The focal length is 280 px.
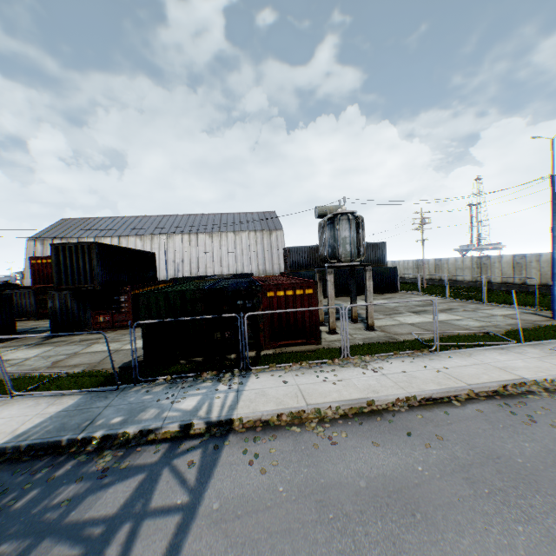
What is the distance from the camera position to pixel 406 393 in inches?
309

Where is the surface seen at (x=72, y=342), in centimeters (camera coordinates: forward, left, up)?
(1641, 1213, -382)

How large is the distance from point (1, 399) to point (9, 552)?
23.1 feet

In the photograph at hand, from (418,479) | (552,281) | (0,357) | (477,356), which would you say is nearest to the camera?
(418,479)

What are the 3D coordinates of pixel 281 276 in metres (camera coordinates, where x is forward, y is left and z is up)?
(23.45, -0.26, 0.11)

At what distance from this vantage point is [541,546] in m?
3.75

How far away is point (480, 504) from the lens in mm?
4445

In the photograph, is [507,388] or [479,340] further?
[479,340]

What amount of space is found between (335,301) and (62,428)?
23565 mm

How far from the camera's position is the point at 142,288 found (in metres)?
21.6

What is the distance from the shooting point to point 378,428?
660 centimetres

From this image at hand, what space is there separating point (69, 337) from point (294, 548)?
19.5 meters

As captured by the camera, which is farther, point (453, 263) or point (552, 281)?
point (453, 263)

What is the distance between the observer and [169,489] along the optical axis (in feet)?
16.8

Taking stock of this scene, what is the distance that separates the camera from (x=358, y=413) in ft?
23.9

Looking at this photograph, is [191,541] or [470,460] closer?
[191,541]

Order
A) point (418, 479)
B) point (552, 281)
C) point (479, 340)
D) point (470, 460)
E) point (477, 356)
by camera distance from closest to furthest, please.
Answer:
point (418, 479), point (470, 460), point (477, 356), point (479, 340), point (552, 281)

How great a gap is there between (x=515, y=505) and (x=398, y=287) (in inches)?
1151

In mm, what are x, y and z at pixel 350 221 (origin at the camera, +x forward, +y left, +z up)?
(14406, -3759, 2949)

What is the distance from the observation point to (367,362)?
33.4ft

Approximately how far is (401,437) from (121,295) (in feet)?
62.2

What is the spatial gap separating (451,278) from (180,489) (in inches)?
1512

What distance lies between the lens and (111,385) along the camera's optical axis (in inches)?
385
